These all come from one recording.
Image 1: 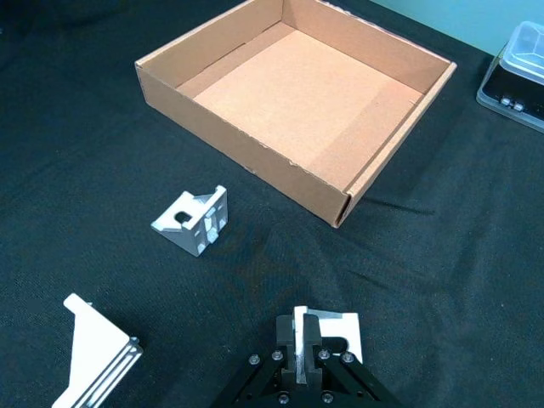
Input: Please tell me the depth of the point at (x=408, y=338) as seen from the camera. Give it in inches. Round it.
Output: 8 inches
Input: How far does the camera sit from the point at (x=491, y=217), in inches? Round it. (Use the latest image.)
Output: 10 inches
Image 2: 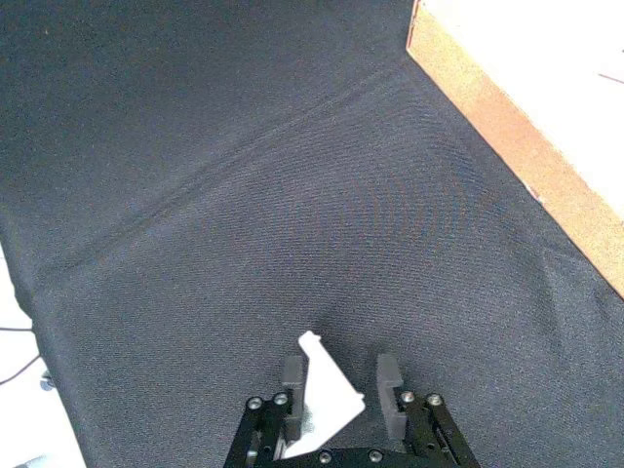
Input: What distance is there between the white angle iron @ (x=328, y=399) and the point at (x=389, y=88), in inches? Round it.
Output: 7 inches
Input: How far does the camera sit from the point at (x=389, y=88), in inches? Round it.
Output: 9 inches
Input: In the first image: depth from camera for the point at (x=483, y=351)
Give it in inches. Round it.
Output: 8 inches
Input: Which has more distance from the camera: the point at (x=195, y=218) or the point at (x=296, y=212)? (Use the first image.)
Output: The point at (x=296, y=212)
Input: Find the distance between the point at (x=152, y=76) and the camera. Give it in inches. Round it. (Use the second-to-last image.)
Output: 10 inches
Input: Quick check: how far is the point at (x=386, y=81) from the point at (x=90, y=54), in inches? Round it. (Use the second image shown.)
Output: 8 inches
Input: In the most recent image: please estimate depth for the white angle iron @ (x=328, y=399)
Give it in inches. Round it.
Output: 6 inches
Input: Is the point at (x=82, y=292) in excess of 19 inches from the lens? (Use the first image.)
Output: No
